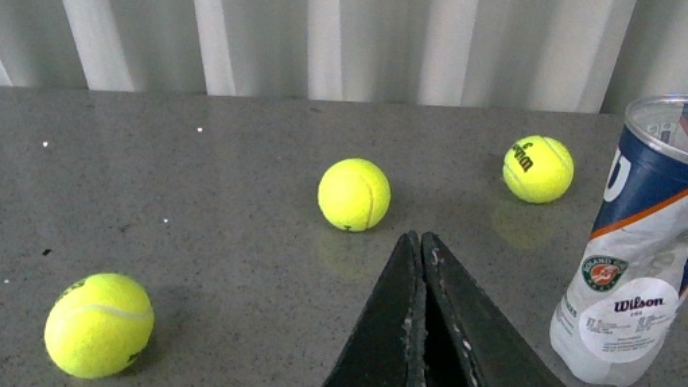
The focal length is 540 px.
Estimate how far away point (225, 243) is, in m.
0.48
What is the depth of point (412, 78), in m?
0.71
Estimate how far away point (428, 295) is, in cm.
8.0
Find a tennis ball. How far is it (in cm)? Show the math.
Pixel: (100, 321)
Endpoints: (98, 274), (98, 376)
Apparent size = 376 - 274 = 102 px
Physical size ≈ 6.6 cm
Depth = focal length · physical size / apparent size = 540 · 6.6 / 102 = 34.9 cm
